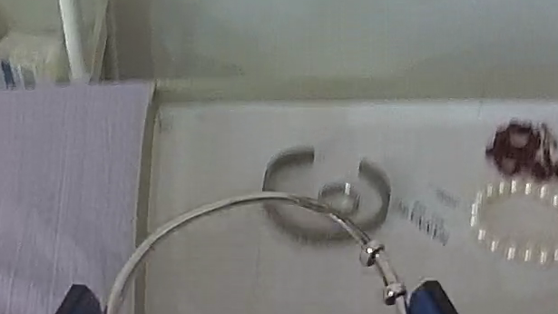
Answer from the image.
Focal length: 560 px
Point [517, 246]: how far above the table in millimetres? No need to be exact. 0mm
